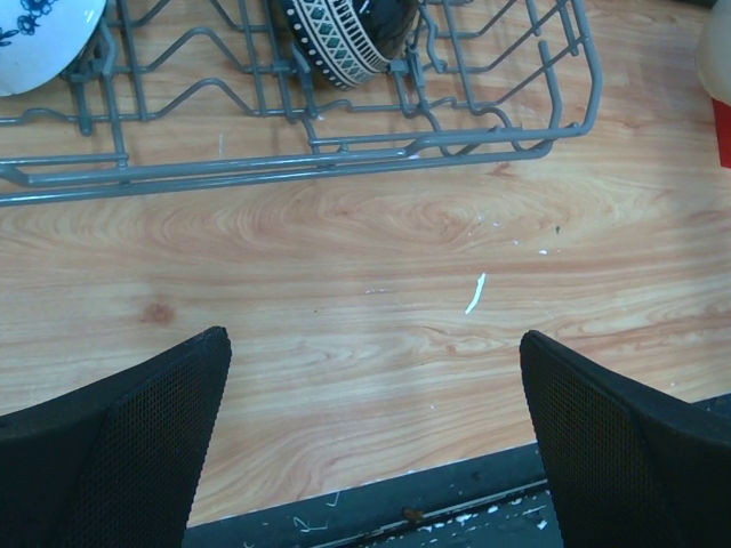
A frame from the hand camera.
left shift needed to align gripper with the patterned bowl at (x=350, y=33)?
Yes.
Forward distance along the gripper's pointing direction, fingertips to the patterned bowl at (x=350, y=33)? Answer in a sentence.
The fingertips would draw level with the patterned bowl at (x=350, y=33) after a forward move of 17.9 cm.
